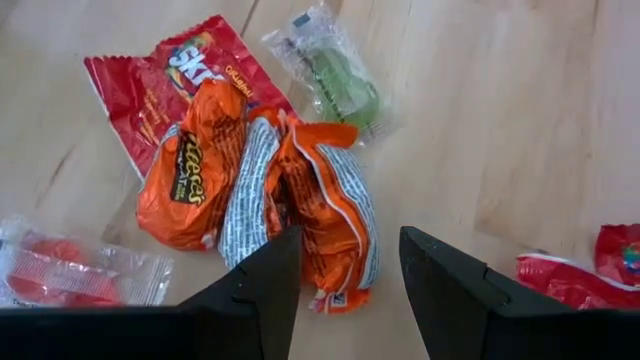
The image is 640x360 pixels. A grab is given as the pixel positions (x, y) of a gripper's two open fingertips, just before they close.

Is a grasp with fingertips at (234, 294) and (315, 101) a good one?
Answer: Yes

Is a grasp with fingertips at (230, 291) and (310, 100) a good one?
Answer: Yes

